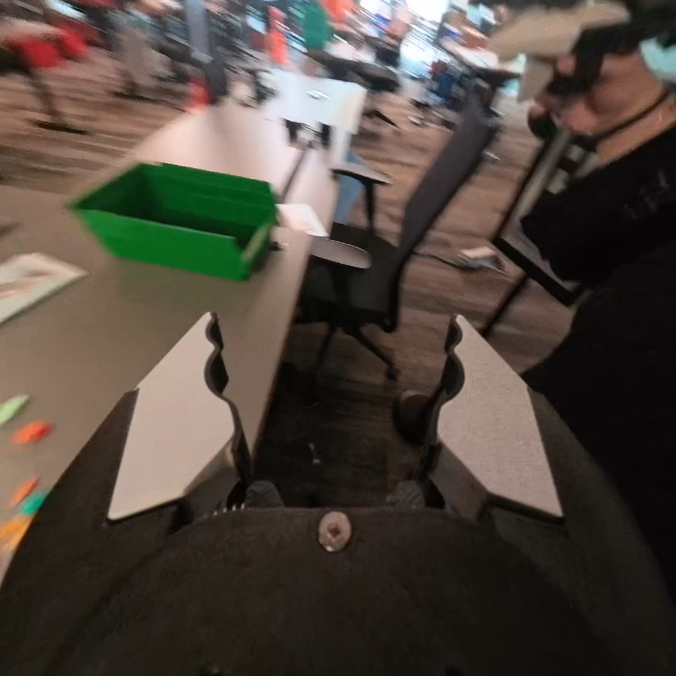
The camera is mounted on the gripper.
Operator: So how far is pixel x=395, y=392 from the green bin @ x=183, y=216, in feet? A rough figure will do. Use a full sentence.
Robot: The vector from pixel x=395, y=392 to the green bin @ x=183, y=216 has a length of 4 ft.
Operator: So how far is pixel x=376, y=52 from pixel x=507, y=170, in feet? A rough figure will do. Use a full sentence.
Robot: The vector from pixel x=376, y=52 to pixel x=507, y=170 has a length of 7 ft.
Operator: So how far is pixel x=124, y=151 from pixel x=424, y=99, in feet? A rough figure will do. Use a full sentence.
Robot: The vector from pixel x=124, y=151 to pixel x=424, y=99 has a length of 14 ft.
Operator: So how far is pixel x=105, y=57 from pixel x=117, y=666, in feet? A rough figure will do. Use a full sentence.
Robot: The vector from pixel x=105, y=57 to pixel x=117, y=666 has a length of 24 ft.
Operator: Looking at this photo, what's the depth of pixel x=376, y=52, in feet? A rough figure will do. Use a full sentence.
Robot: Measured from the camera, pixel x=376, y=52 is 12 ft away.
Operator: The green bin @ x=183, y=216 vs pixel x=124, y=151: is the first one nearer the camera?
Robot: yes
Operator: is pixel x=395, y=392 more distant from the lens than pixel x=117, y=666
Robot: yes
Operator: Estimate the camera's range to pixel x=105, y=57. Use feet. A rough figure will do. Use a full sentence.
Robot: Pixel x=105, y=57 appears at a camera distance of 15 ft.
